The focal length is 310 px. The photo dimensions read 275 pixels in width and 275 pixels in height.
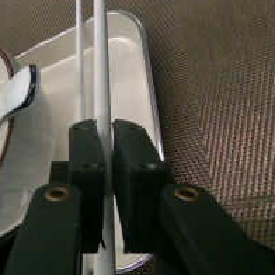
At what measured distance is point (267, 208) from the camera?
0.478ft

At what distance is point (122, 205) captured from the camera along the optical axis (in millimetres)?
85

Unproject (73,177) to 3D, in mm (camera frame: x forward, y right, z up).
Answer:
(75, -16, -10)

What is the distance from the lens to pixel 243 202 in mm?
150

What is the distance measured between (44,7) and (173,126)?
16.4cm

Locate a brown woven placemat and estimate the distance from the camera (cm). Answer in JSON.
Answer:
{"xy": [232, 86], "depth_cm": 16.7}

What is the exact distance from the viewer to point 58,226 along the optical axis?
0.06 m

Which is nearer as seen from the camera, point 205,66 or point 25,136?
point 25,136

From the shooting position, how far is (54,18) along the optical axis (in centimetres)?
24.0

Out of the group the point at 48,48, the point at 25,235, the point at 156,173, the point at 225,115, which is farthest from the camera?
the point at 48,48

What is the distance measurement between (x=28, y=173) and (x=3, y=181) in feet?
0.05

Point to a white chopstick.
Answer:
[99,44]

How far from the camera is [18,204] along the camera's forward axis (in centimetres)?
14.8

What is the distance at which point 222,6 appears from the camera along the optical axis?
18.1cm

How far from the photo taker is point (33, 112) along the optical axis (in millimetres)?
142

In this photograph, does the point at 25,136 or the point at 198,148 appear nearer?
the point at 25,136

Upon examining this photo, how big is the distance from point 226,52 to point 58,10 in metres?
0.14

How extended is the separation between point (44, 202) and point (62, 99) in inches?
6.03

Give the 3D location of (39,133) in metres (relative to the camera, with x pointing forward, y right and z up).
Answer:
(0.148, -0.049, 0.002)
